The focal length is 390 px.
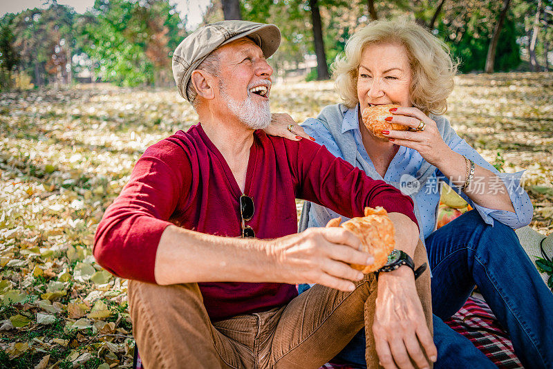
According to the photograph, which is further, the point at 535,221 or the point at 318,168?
the point at 535,221

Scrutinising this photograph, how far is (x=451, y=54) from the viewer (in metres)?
3.43

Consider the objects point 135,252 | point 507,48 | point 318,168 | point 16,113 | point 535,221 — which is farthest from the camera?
point 507,48

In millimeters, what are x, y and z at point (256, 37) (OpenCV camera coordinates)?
(-139, -1035, 2727)

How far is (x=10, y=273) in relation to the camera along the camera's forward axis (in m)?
3.40

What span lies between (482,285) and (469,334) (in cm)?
81

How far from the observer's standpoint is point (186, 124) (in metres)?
7.48

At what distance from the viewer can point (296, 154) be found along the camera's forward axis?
261cm

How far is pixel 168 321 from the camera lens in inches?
61.0

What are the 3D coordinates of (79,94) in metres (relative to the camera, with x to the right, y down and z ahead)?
(-5.68, -2.60, 11.13)

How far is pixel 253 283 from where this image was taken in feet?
7.19

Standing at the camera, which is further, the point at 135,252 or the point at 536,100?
the point at 536,100

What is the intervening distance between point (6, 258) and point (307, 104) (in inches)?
267

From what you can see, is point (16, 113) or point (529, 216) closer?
point (529, 216)

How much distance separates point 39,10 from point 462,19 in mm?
22699

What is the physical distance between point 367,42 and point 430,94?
656 mm

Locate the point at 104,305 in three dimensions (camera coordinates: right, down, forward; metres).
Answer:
(-1.37, 0.97, 3.08)

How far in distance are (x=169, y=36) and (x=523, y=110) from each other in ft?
91.9

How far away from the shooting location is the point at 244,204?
7.47ft

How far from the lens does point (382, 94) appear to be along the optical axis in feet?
9.70

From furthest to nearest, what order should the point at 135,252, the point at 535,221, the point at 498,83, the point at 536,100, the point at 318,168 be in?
1. the point at 498,83
2. the point at 536,100
3. the point at 535,221
4. the point at 318,168
5. the point at 135,252

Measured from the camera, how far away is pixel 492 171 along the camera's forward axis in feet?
9.08

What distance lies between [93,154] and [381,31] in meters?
4.90
